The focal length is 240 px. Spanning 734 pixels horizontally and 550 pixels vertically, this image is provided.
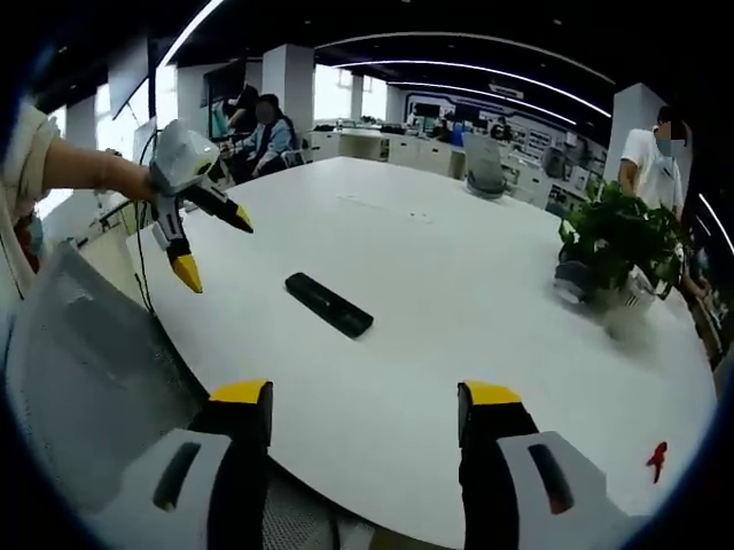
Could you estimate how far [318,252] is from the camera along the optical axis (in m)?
0.453

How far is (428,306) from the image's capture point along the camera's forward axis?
0.351 metres

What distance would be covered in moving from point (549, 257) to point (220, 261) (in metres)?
0.780

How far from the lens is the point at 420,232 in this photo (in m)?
0.541

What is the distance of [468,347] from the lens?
289mm

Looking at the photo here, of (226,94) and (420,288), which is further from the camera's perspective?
(226,94)

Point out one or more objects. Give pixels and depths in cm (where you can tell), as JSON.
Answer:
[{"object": "remote control", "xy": [329, 304], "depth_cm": 32.7}, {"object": "table", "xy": [459, 264], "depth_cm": 44.7}, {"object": "potted plant", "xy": [614, 246]}]

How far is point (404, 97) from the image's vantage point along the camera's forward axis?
492.1 centimetres

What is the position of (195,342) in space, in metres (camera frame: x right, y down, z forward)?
(-0.235, 0.092, 0.266)

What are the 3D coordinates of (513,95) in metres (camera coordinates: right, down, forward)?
(3.158, -3.857, 3.334)

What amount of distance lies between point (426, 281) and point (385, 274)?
6.9cm

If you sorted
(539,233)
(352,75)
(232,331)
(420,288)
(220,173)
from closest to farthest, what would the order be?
(232,331) < (420,288) < (539,233) < (220,173) < (352,75)

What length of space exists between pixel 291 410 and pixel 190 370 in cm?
14.7

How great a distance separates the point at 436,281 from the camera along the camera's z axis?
39.9 cm

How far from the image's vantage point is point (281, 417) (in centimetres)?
20.7

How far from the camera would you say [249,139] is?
1.855m

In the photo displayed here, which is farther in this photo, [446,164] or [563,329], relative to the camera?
[446,164]

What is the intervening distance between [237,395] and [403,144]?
2869mm
